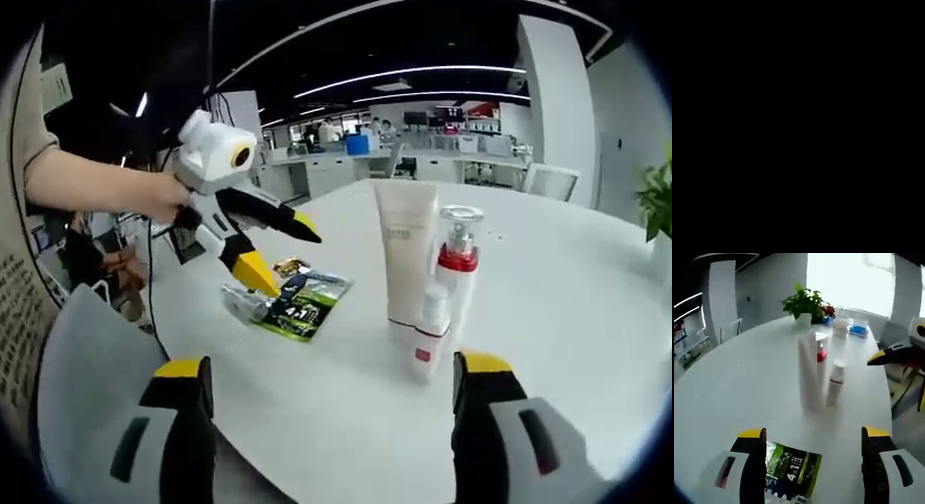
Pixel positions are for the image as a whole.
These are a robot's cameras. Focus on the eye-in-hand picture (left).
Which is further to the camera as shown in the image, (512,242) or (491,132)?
(491,132)

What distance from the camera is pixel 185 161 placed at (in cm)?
18.7

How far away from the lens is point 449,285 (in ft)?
0.567

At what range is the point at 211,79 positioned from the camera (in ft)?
1.278

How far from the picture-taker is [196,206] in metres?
0.200

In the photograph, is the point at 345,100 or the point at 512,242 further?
the point at 345,100

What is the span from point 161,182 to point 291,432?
0.974 feet

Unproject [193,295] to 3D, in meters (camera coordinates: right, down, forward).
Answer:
(-0.305, 0.092, 0.433)

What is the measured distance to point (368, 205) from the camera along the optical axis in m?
0.815

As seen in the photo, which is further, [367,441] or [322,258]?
[322,258]

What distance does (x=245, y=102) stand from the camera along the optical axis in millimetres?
3669

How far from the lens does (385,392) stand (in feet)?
0.701

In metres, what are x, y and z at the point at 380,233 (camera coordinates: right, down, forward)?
(0.110, -0.046, 0.581)

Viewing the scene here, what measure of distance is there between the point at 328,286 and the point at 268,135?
18.398 ft

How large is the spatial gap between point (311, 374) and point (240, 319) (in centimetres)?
16.7

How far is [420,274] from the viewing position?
0.221 metres

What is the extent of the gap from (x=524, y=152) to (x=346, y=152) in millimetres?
3354
